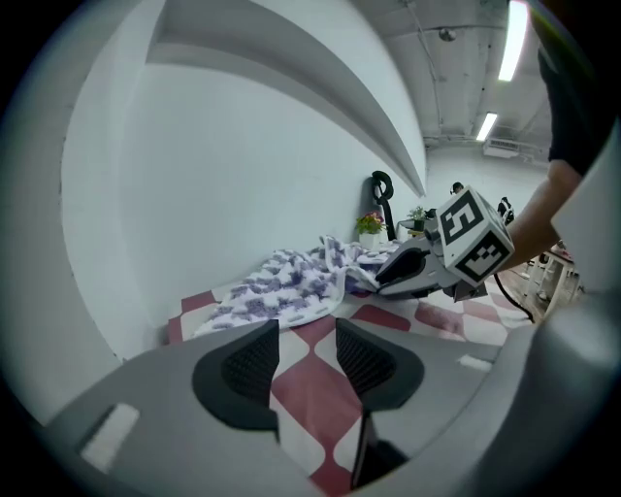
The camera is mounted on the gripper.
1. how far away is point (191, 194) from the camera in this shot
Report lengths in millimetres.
265 millimetres or so.
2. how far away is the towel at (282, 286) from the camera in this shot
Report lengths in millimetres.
264 millimetres or so.
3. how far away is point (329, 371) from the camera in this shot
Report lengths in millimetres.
135 millimetres or so.
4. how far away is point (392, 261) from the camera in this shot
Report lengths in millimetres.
233 millimetres or so.
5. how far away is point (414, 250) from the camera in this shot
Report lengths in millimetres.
200 millimetres or so.
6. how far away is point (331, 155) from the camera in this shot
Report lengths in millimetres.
575 millimetres or so.
